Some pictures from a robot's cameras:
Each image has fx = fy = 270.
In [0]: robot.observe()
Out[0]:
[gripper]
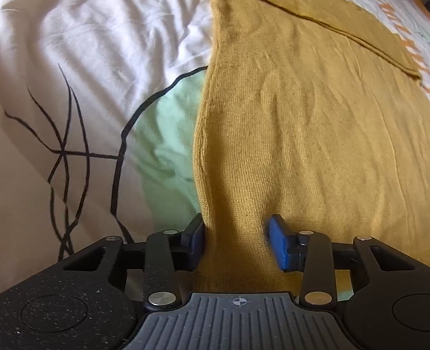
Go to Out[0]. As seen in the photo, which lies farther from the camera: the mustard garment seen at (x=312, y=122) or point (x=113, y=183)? mustard garment seen at (x=312, y=122)
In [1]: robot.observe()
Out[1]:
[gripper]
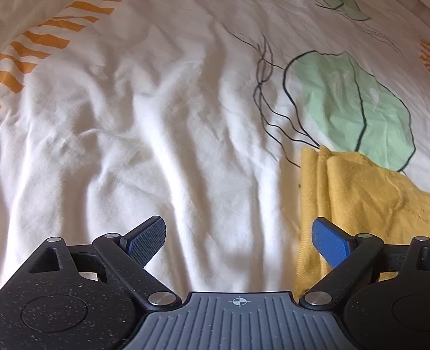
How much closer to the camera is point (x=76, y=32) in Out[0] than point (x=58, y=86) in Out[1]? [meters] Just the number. 0.037
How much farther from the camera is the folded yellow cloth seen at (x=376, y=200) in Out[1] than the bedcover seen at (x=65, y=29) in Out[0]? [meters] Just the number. 0.054
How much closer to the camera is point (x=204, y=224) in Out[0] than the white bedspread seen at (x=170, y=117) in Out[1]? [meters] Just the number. 0.083
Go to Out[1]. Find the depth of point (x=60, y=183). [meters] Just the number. 0.159
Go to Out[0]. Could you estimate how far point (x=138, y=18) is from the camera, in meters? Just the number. 0.193
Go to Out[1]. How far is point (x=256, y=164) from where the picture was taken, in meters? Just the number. 0.223
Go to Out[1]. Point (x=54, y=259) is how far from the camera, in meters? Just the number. 0.084
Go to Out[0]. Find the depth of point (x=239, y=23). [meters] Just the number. 0.231
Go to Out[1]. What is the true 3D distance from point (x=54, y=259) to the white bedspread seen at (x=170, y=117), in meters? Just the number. 0.156
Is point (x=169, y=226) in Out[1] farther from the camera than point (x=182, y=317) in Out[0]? Yes
